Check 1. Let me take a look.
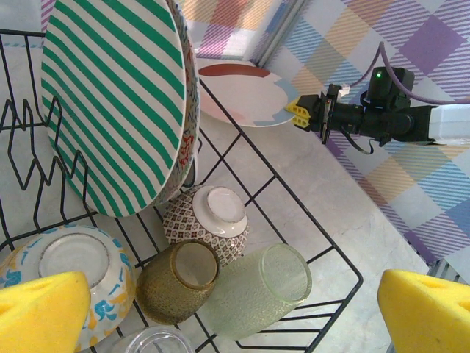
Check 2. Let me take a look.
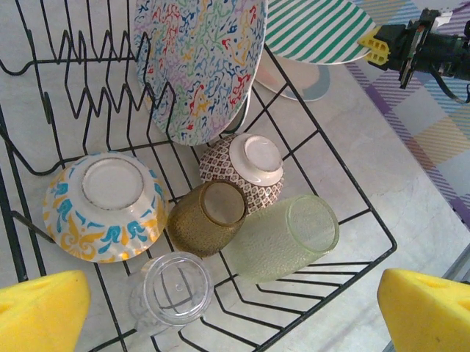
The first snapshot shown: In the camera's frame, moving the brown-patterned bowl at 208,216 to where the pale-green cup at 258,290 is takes 1.9 inches right, 2.1 inches down and 3.3 inches back.
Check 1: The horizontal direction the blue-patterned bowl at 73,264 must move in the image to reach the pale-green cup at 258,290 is right.
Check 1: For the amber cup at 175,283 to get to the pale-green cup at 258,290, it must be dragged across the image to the right.
